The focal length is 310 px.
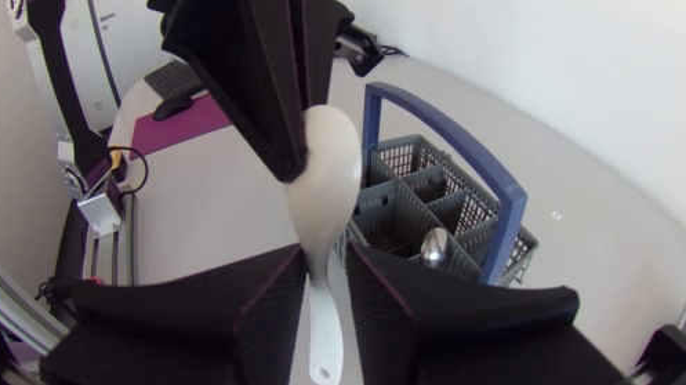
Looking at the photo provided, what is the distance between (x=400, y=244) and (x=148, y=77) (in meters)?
1.197

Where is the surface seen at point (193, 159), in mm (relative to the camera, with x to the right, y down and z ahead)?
(-305, -64, 591)

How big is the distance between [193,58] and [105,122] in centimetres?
303.6

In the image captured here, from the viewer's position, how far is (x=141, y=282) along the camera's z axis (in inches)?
14.50

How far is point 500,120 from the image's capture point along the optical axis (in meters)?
0.663

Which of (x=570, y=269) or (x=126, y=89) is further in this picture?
(x=126, y=89)

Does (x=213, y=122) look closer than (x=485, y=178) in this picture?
No

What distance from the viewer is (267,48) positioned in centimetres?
8.2

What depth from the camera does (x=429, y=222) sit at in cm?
30.1

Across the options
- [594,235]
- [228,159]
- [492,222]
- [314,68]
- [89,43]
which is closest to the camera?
[314,68]

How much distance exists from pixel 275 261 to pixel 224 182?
19.36 inches

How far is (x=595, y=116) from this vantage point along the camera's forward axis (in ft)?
1.692

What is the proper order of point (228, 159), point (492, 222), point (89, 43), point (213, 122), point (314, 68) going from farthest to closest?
point (89, 43), point (213, 122), point (228, 159), point (492, 222), point (314, 68)

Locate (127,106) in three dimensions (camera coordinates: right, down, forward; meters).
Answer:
(-0.731, -0.277, 0.855)

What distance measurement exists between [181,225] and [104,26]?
2583 millimetres

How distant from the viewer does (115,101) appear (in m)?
2.170

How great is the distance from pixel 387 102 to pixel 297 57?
2.221 ft

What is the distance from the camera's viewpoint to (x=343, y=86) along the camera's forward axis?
82.7 cm

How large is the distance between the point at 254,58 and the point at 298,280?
0.226 ft

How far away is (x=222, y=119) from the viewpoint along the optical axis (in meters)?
0.712

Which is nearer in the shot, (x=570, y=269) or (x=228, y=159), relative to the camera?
(x=570, y=269)

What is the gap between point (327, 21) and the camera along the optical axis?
11.4 cm

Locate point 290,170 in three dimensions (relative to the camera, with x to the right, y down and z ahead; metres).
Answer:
(-0.014, -0.006, 0.083)
